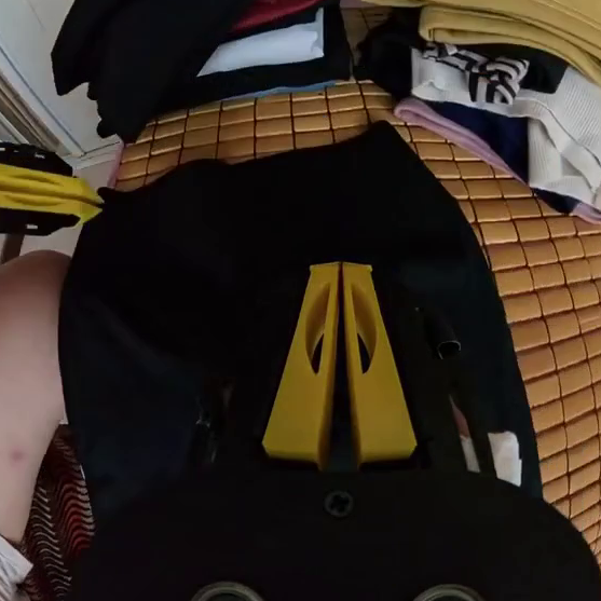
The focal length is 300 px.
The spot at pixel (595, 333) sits nineteen centimetres from the camera.
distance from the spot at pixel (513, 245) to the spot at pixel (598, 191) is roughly nine centimetres
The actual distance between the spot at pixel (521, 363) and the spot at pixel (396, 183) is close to eighteen centimetres.
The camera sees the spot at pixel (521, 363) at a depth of twenty centimetres.
